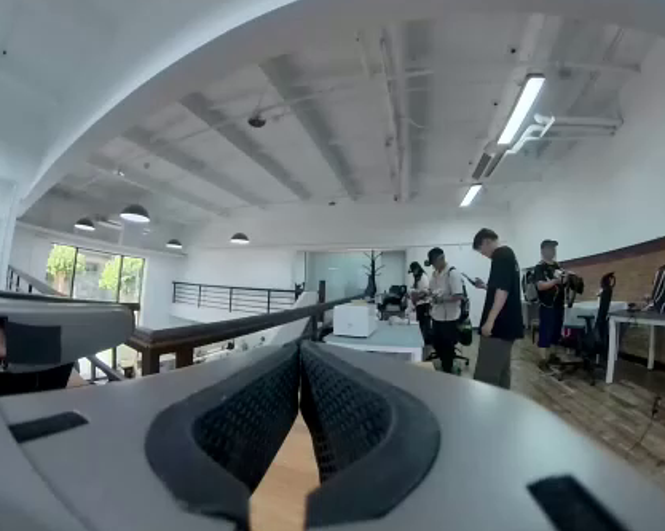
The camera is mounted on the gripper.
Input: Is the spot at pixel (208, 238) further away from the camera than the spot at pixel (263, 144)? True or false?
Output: True
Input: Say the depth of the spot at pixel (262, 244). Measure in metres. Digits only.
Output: 6.73
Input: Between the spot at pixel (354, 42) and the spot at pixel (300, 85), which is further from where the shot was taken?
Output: spot at pixel (300, 85)
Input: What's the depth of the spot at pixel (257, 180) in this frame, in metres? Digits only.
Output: 5.43
